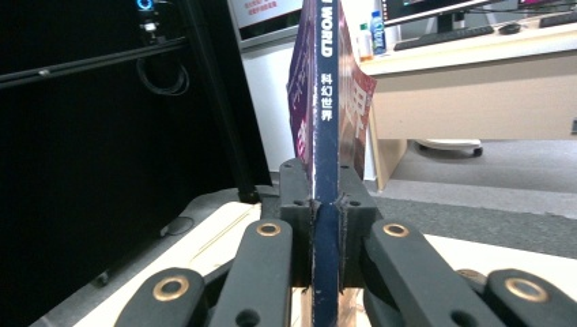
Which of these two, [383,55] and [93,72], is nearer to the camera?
[93,72]

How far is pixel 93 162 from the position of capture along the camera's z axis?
1314 mm

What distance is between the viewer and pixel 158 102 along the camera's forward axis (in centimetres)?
153.4

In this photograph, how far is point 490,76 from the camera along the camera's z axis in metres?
1.199

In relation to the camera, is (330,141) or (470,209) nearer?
(330,141)

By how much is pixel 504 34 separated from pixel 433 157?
0.853m

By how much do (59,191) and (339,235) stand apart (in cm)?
149.3

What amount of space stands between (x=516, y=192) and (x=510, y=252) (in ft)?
4.250

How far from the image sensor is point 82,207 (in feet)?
4.248

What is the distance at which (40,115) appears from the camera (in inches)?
45.05

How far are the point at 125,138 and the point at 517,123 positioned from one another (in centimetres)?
175.4

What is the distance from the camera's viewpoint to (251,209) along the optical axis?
28.32 inches

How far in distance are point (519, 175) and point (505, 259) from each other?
146.0 centimetres

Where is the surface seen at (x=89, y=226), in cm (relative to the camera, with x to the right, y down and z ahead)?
(-89.9, 28.8, 132.8)

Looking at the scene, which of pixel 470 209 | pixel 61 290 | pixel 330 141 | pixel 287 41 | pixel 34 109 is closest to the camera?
pixel 330 141

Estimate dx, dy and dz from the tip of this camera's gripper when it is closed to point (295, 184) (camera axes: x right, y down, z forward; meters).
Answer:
(-0.006, 0.000, -0.021)

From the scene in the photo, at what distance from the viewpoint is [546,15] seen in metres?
1.277

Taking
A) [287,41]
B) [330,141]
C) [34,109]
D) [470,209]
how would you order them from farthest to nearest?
[287,41] > [470,209] > [34,109] > [330,141]

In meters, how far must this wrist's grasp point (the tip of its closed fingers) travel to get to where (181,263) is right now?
0.564

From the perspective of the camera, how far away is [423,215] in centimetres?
147.0

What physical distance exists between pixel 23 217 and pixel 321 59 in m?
1.487

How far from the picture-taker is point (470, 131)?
1338 mm

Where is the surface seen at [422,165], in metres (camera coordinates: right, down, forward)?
(0.858, 0.015, 1.880)

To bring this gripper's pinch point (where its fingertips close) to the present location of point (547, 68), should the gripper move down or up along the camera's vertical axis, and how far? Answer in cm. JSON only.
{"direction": "up", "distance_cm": 35.7}

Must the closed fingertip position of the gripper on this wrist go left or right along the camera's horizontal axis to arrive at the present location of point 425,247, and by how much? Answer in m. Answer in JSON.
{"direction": "right", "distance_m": 0.021}

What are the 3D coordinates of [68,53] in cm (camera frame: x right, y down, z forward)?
(-89.6, -44.7, 119.9)
